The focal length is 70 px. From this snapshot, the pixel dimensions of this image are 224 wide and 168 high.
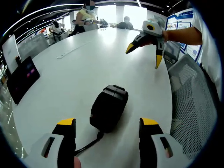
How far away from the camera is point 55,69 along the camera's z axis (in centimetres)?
28.6

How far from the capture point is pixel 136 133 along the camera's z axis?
140mm

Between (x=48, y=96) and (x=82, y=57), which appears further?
(x=82, y=57)

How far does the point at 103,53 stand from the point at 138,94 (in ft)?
0.956

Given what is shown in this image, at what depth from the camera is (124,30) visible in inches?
47.57

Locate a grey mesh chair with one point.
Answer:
[192,105]

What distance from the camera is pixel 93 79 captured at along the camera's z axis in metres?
0.248

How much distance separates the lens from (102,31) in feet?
3.352

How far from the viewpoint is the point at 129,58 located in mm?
354

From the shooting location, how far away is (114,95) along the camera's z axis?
0.348ft

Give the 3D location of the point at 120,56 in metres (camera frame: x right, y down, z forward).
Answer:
(0.055, -0.150, 0.363)

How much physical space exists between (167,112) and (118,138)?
0.545 feet

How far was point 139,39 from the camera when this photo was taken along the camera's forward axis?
0.735ft

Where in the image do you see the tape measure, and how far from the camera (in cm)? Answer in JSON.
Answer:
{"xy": [109, 108], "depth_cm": 9.8}

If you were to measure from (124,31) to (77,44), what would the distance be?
1052 mm

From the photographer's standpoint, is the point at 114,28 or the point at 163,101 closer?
the point at 163,101

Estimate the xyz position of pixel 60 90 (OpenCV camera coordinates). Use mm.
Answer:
(-168, 17, 210)

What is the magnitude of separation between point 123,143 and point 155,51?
25.30 inches

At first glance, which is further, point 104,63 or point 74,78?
point 104,63
